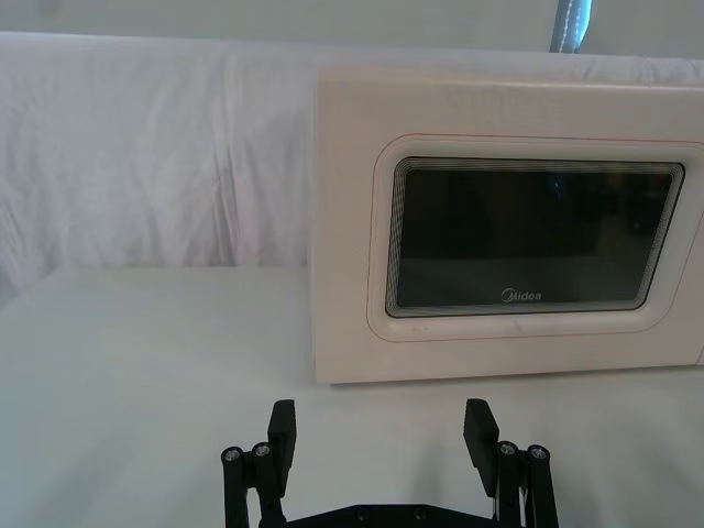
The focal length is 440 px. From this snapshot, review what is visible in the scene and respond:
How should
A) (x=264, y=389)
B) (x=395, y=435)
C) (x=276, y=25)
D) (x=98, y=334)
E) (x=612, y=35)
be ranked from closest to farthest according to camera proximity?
(x=395, y=435) < (x=264, y=389) < (x=98, y=334) < (x=276, y=25) < (x=612, y=35)

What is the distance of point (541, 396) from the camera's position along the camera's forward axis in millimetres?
372

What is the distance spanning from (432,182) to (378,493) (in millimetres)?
211

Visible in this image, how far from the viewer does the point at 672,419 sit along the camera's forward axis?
35.0cm

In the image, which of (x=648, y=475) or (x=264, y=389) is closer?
(x=648, y=475)

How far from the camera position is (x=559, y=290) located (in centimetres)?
35.8

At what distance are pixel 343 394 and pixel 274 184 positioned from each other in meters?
0.389

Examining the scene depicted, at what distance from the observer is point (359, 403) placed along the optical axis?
0.362 meters

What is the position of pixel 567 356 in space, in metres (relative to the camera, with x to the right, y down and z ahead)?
(0.181, 0.079, 0.370)

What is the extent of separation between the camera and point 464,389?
37.7 centimetres

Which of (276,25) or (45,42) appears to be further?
(276,25)

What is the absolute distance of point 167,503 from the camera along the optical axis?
27.3cm

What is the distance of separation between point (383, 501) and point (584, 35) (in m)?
0.971

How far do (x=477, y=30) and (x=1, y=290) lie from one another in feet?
3.128

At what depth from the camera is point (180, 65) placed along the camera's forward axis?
0.592 m

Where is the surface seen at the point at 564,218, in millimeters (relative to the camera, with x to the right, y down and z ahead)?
(159, -35, 330)

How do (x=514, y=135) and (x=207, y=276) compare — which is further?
(x=207, y=276)

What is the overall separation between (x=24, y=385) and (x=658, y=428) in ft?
1.723

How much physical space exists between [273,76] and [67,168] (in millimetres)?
326

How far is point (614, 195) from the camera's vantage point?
32.7 centimetres

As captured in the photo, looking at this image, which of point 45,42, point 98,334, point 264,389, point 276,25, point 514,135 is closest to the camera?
point 514,135

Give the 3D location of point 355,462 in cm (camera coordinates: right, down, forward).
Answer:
(0.0, 13.9, 30.5)

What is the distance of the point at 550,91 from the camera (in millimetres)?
281
